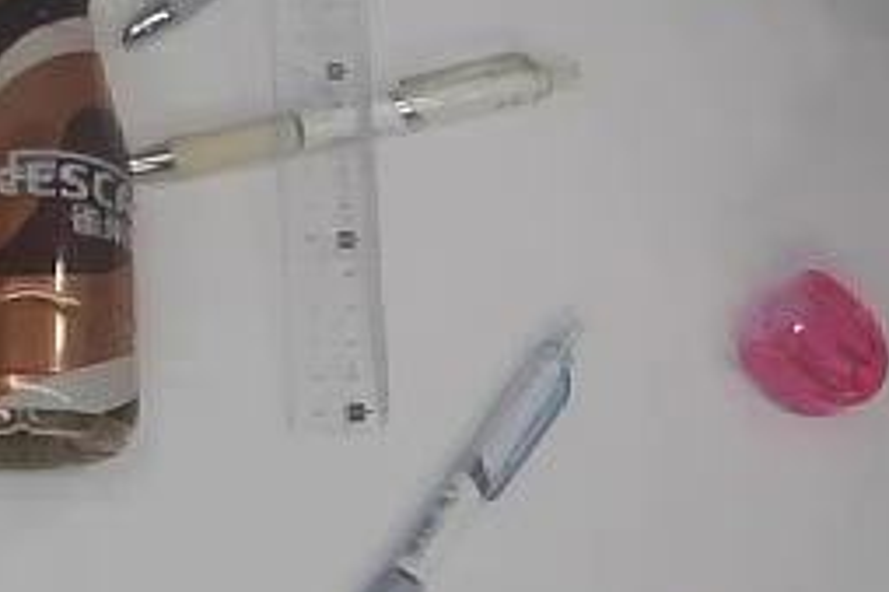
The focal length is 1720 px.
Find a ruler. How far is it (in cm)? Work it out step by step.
Location: (334, 281)
Edges: (285, 164), (372, 160)
Size in the image = sqrt((372 - 285)^2 + (164 - 160)^2) = 87 px
Actual size ≈ 2.6 cm
Depth = focal length * actual size / size in the image = 1720 * 2.6 / 87 = 51.4 cm
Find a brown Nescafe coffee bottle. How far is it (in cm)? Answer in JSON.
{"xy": [22, 201], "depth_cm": 41.7}
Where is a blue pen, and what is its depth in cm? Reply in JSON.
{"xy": [530, 404], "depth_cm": 48.8}
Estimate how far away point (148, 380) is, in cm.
47.0
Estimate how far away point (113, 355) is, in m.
0.417
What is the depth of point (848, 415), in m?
0.521
